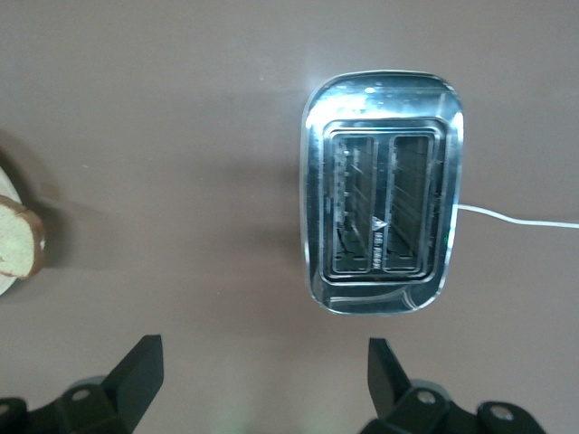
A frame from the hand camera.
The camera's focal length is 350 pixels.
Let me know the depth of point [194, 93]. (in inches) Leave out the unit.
19.4
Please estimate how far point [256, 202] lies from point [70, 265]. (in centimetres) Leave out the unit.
32.7
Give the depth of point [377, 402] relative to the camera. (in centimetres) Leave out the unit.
13.2
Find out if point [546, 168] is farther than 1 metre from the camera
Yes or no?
no
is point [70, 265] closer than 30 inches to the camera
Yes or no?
yes
